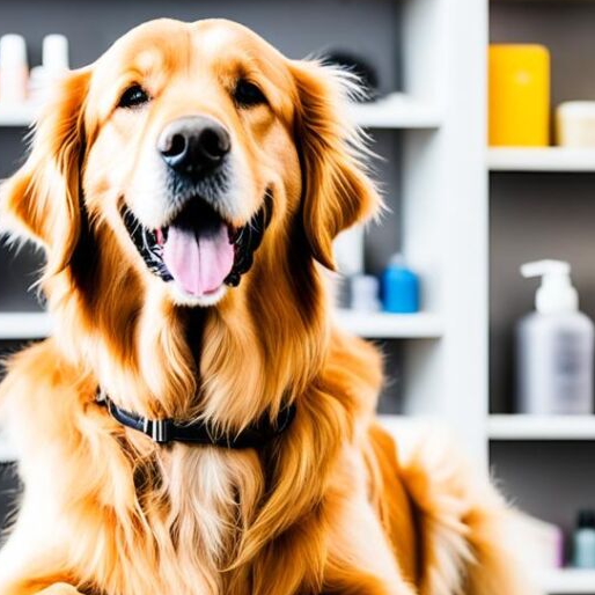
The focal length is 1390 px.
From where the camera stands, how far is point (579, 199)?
9.45 feet

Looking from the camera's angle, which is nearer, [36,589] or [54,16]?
[36,589]

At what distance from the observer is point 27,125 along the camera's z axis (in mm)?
2553

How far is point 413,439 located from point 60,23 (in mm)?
1386

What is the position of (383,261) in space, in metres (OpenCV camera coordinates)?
(0.17, -0.07, 2.79)

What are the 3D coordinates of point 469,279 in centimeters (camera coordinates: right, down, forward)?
(31, -3, 255)

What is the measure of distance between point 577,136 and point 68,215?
5.20ft

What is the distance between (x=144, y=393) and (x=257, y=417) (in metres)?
0.10

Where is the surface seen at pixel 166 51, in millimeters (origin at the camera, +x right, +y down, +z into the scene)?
(-117, -218, 1249)

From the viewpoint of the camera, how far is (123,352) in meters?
1.24

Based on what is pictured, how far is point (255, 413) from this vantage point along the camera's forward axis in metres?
1.21

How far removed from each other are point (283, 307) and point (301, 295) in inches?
1.0

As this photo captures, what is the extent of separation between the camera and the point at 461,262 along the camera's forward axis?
2553 millimetres

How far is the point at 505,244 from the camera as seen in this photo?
112 inches

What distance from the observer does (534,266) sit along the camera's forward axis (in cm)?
264

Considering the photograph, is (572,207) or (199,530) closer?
(199,530)

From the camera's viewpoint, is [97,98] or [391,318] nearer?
[97,98]

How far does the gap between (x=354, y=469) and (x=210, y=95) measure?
35 centimetres

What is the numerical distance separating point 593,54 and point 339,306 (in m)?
0.76

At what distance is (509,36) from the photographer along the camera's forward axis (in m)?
2.88

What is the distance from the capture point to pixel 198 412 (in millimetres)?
1212
